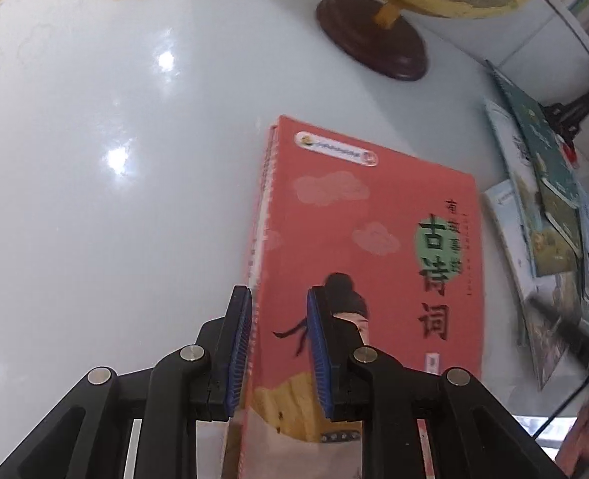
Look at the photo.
1. please estimate depth for the point at <51, 267>
Give it in mm.
The range from the camera to the point at <51, 267> is 133 millimeters.
2. Figure out the depth difference between the point at <397, 40> and the closer glossy white table at pixel <55, 182>
Give it in mm.
The front-to-back separation from the glossy white table at pixel <55, 182> back to the point at <397, 40> is 114 millimeters.
3. Distance of the point at <391, 211> from camera < 100 millimeters? Write 1 for yes and 0 for no.
0
4. Depth of the thick red book at pixel <371, 232> from the viewer? Give it in mm.
The depth of the thick red book at pixel <371, 232> is 175 millimeters.
5. Tell me the distance from the viewpoint to the point at <484, 216>. Give it in mm.
The point at <484, 216> lies at roughly 250 millimeters from the camera.
6. How long would a straight line from the glossy white table at pixel <55, 182> to the thick red book at pixel <371, 232> be? Give it in mm.
The distance separating the glossy white table at pixel <55, 182> and the thick red book at pixel <371, 232> is roughly 194 millimeters.
